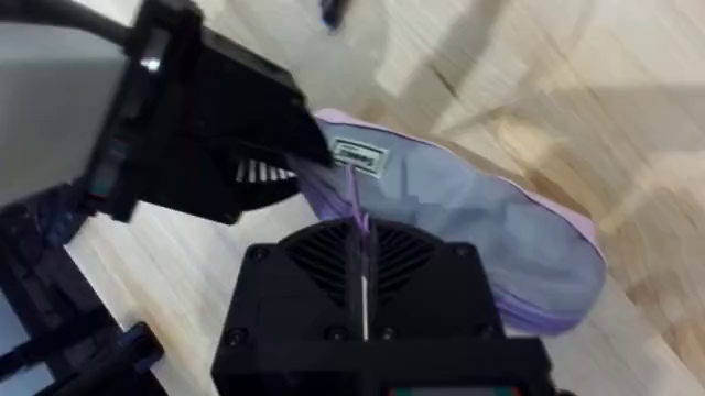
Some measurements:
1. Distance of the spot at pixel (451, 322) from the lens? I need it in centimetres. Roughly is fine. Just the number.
12
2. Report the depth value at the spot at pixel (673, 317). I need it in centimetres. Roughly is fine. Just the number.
26
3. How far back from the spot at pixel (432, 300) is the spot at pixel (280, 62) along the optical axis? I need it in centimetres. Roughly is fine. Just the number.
20
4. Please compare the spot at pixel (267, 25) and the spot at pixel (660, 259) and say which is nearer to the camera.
spot at pixel (660, 259)
